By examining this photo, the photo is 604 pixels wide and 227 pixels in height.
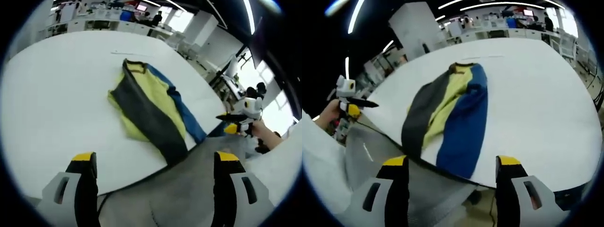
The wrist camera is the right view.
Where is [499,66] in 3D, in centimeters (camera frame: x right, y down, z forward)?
(21.5, -20.9, 37.2)

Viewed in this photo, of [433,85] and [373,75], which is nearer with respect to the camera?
[433,85]

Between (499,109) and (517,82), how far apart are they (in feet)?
0.471

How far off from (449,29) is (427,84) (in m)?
2.494

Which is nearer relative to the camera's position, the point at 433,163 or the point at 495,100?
the point at 433,163

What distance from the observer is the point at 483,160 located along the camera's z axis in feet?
0.589

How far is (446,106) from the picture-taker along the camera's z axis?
0.292 m

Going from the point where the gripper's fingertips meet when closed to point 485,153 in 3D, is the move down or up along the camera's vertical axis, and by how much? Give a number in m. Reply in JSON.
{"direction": "down", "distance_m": 0.027}

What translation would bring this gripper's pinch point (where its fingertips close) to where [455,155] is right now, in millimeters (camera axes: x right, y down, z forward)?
(-3, 34, 72)

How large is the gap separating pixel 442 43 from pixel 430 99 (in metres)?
3.301

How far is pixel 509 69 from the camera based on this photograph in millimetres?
334

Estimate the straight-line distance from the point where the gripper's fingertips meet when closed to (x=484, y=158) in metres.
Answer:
0.085

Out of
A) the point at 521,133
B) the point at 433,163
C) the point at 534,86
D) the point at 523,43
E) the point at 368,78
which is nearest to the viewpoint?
the point at 521,133

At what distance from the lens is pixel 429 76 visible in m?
0.572

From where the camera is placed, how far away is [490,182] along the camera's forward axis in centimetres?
14.4

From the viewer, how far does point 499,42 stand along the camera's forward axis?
2.102 feet

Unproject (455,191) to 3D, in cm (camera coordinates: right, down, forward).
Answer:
(0.9, 15.7, 15.7)

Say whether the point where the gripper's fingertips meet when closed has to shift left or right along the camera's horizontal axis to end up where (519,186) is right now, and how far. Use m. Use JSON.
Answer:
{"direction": "right", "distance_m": 0.037}

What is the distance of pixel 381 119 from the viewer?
1.555 ft

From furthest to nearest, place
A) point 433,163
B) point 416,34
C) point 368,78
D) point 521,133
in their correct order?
point 368,78
point 416,34
point 433,163
point 521,133

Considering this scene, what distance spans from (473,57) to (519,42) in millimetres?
490

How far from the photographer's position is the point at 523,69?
0.999 ft

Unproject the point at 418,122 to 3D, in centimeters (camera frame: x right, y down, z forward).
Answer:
(-9.6, 2.7, 28.4)

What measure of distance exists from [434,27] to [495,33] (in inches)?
77.45

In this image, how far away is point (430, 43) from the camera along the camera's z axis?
2441 mm

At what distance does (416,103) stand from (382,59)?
6041mm

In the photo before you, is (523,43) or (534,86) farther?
(523,43)
